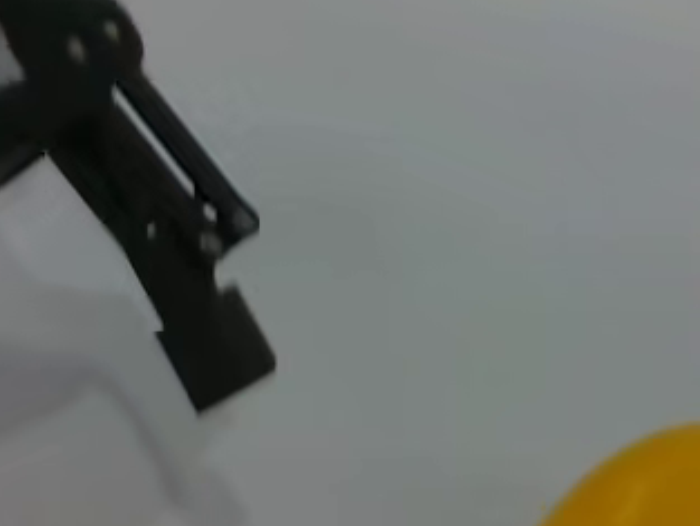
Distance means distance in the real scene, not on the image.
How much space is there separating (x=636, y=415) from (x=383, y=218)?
3.68 inches

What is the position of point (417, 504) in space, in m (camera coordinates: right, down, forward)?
(0.017, 0.060, 0.334)

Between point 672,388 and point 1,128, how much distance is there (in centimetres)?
25.0

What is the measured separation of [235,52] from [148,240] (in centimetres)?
21.8

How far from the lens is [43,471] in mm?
303

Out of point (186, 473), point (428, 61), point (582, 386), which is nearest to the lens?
point (186, 473)

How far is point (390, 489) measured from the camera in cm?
33.4

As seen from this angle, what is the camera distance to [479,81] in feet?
1.582

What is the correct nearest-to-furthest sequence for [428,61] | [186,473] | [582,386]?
[186,473]
[582,386]
[428,61]

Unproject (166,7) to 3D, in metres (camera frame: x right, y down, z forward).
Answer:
(-0.061, -0.084, 0.450)

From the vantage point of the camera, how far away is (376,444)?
34.3cm

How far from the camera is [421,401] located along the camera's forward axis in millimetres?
360

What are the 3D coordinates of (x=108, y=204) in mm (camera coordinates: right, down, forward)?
(-43, -10, 239)

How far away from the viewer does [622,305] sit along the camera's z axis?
1.376ft

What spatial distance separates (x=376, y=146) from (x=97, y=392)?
147 millimetres

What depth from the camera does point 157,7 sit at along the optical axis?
44.8cm

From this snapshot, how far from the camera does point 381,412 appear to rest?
352mm

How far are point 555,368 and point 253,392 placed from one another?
95mm

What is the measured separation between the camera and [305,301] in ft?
1.221

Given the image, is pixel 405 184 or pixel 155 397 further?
pixel 405 184

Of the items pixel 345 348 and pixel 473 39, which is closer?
pixel 345 348

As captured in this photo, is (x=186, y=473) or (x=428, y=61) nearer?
(x=186, y=473)

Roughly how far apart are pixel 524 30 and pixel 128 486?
0.277m
